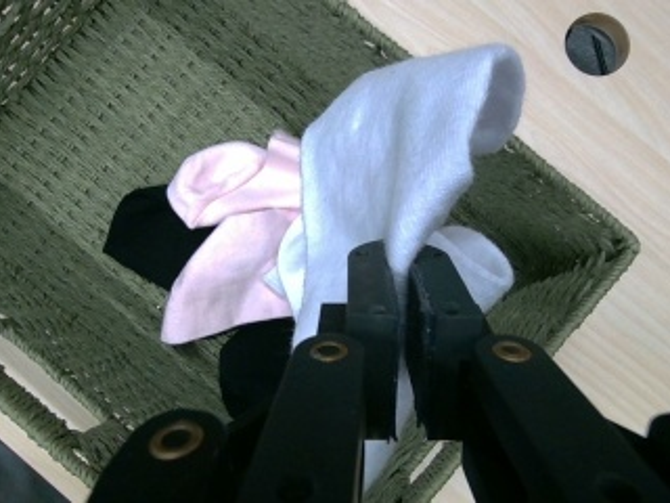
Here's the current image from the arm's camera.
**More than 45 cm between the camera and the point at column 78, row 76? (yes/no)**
no

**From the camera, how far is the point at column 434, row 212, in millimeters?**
96 mm

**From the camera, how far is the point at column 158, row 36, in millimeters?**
345 mm

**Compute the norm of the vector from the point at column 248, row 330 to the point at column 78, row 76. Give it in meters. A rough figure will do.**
0.23 m

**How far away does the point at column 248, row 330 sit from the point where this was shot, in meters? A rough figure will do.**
0.33 m

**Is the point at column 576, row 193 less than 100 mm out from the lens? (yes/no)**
no

